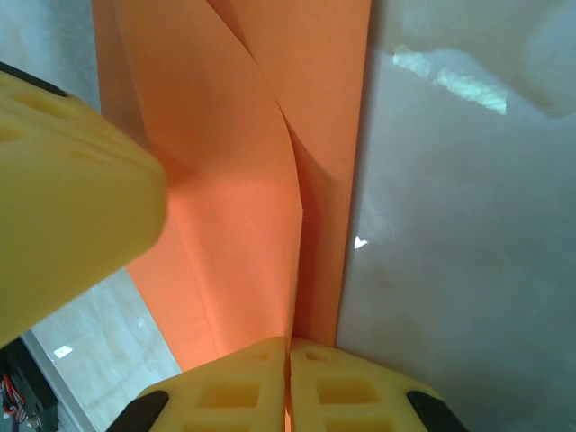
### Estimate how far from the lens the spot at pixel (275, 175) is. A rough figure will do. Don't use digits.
eight centimetres

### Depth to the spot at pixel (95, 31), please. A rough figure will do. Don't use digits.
eleven centimetres

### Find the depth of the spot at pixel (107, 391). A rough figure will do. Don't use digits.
nineteen centimetres

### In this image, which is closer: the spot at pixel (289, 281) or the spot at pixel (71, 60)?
the spot at pixel (289, 281)

